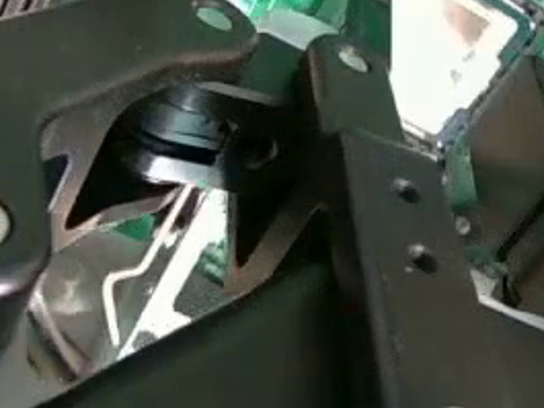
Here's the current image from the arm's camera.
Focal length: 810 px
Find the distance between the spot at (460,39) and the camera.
16.6 centimetres
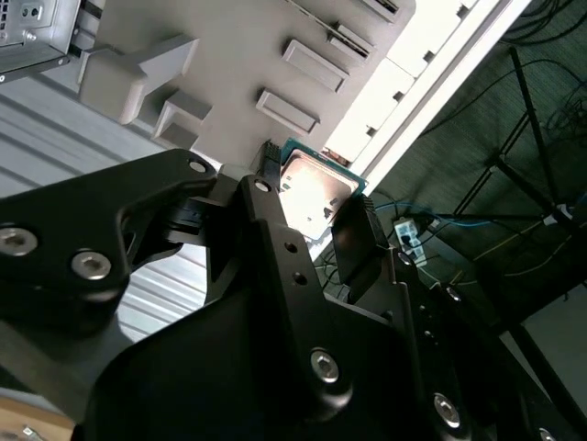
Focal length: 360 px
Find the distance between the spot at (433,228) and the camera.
134.7 centimetres
